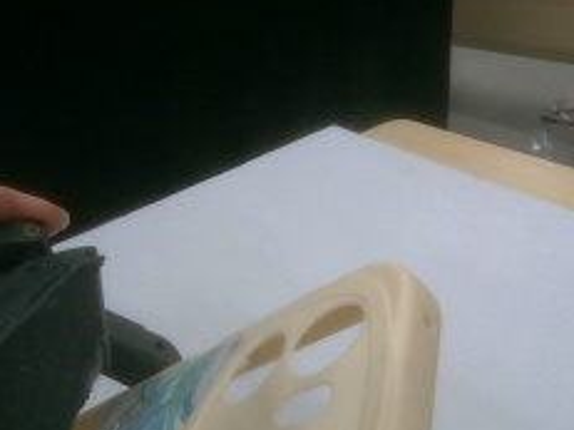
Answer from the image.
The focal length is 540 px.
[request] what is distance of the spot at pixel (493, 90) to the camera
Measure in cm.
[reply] 242.2 cm, roughly.
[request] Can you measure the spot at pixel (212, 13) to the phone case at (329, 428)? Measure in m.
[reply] Approximately 1.052 m.
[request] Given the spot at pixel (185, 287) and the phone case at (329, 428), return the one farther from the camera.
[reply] Looks like the spot at pixel (185, 287).
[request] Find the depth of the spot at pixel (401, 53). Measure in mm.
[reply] Somewhere near 1456 mm.
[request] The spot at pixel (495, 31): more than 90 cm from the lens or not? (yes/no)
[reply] yes
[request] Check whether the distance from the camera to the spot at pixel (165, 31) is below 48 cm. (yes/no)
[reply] no
